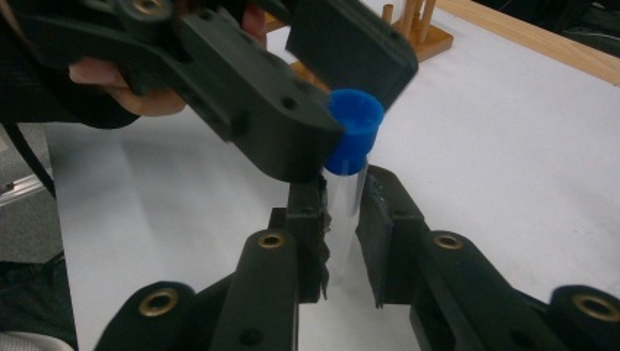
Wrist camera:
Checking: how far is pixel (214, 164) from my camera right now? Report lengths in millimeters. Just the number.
277
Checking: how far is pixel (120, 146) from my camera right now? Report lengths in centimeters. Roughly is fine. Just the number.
30
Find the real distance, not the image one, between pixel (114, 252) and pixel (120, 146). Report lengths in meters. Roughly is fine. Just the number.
0.11
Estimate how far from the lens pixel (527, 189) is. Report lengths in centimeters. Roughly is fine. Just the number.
24
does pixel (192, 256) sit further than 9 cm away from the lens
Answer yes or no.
Yes.
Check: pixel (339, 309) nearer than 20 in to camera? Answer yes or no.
Yes.
